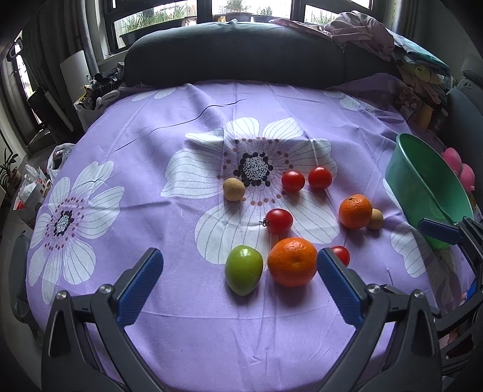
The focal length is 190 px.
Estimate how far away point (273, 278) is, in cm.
15.1
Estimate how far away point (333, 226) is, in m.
0.20
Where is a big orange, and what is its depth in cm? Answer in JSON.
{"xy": [292, 260], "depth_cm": 14.0}
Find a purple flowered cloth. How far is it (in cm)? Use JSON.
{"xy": [169, 316], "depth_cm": 12.0}
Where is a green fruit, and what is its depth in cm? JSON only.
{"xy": [244, 269], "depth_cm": 14.5}
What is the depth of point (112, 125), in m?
0.34
